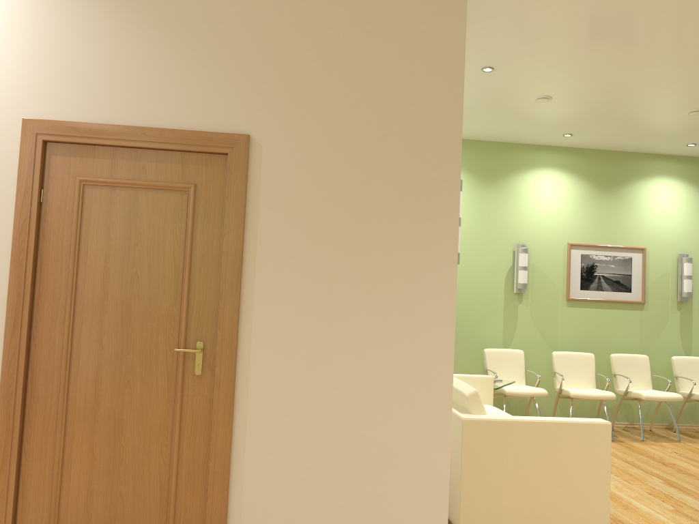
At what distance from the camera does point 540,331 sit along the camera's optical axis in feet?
23.7

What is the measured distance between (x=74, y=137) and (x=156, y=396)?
4.10 ft

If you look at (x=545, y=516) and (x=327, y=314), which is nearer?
(x=327, y=314)

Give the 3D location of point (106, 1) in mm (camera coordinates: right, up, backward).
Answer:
(-1147, 1230, -2852)

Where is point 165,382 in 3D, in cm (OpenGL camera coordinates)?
(-85, -56, -279)

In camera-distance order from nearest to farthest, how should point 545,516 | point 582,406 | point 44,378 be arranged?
point 44,378 < point 545,516 < point 582,406

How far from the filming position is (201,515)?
2.77m

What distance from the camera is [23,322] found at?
2.72 metres

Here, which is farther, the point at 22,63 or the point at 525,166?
the point at 525,166

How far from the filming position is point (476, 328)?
23.4ft

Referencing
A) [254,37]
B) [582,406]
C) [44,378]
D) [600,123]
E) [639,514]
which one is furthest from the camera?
[582,406]

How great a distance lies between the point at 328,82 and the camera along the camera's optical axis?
2938 mm

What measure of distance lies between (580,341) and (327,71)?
5516 millimetres

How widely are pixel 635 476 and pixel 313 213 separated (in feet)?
12.9

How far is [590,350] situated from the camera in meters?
7.27

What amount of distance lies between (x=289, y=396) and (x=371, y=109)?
1434mm

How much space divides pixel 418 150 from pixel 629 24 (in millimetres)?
2290

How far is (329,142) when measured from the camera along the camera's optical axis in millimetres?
2924

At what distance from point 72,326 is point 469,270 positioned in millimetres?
5165

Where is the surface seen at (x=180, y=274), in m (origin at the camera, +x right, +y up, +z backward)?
(-0.79, -0.06, -2.83)

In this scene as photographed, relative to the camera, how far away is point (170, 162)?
285cm

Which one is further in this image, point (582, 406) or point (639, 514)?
point (582, 406)

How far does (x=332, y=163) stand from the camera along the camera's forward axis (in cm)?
292
